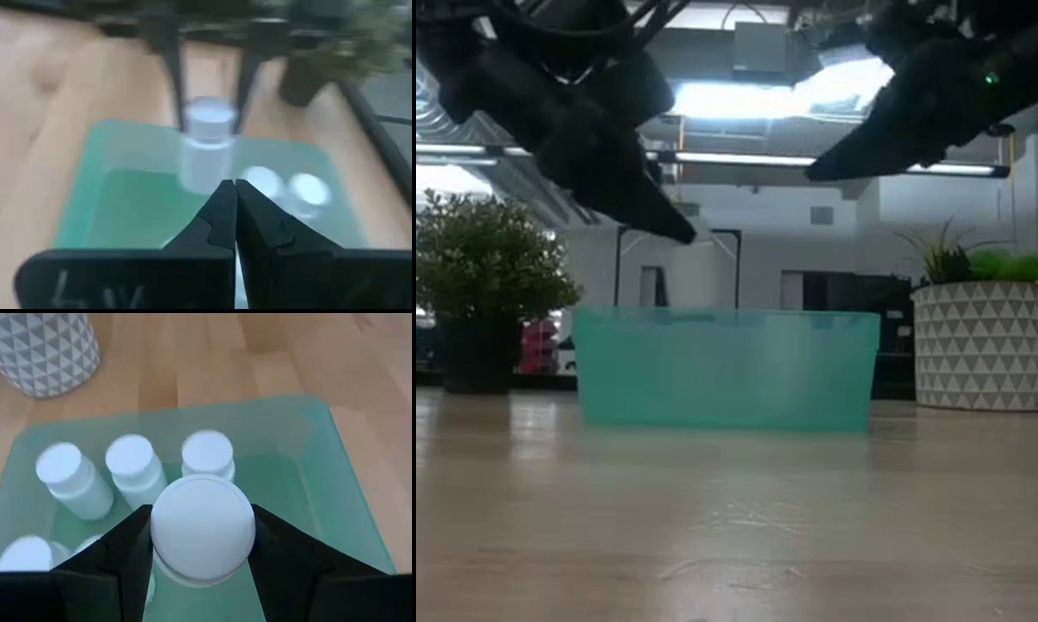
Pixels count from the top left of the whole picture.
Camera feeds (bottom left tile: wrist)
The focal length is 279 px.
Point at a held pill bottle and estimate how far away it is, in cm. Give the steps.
Position in the image: (202, 527)
Edge pixels: (203, 474), (203, 581)
Span in pixels = 581 - 474 = 107 px
Actual span ~ 3.5 cm
Distance = focal length * actual span / span in pixels = 279 * 3.5 / 107 = 9.1 cm
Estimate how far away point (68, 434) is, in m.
0.236
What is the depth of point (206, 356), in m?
0.354
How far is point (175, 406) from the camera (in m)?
0.317
